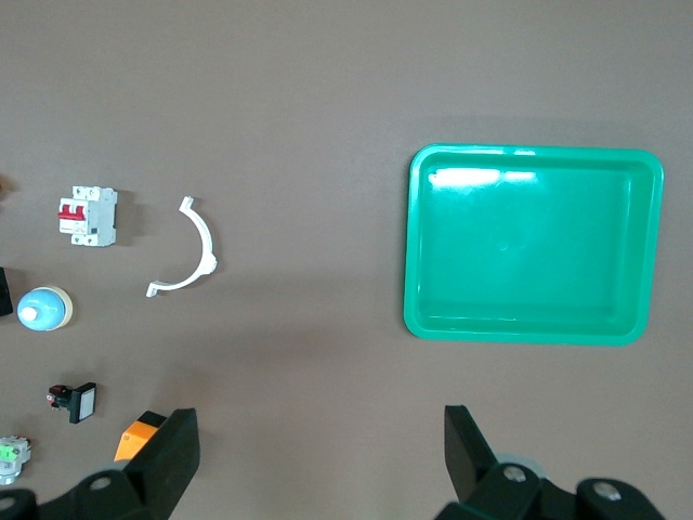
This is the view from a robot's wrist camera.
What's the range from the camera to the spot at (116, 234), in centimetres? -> 59.7
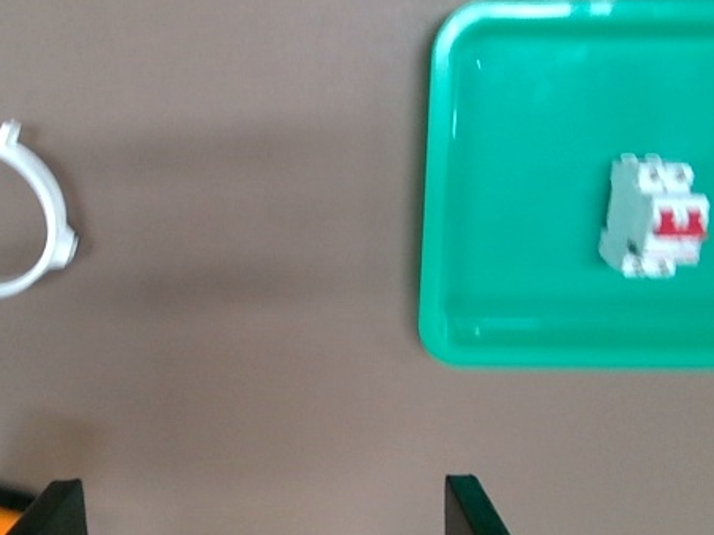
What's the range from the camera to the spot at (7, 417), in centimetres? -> 51.0
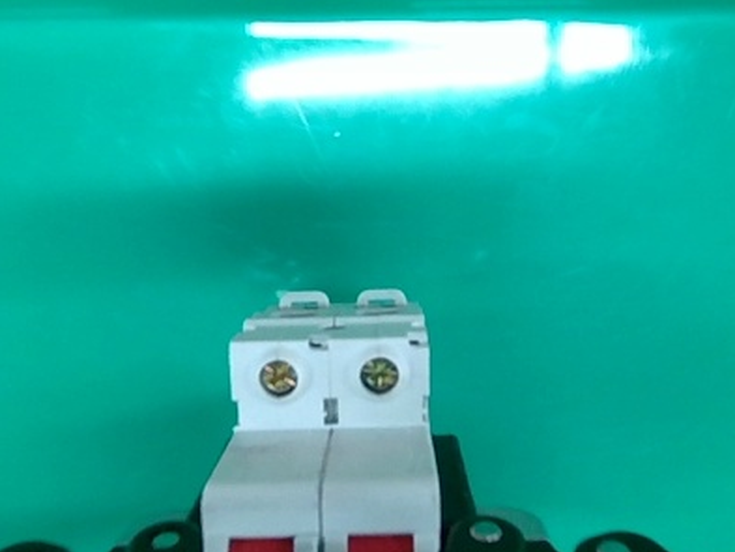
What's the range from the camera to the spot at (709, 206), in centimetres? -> 20.8
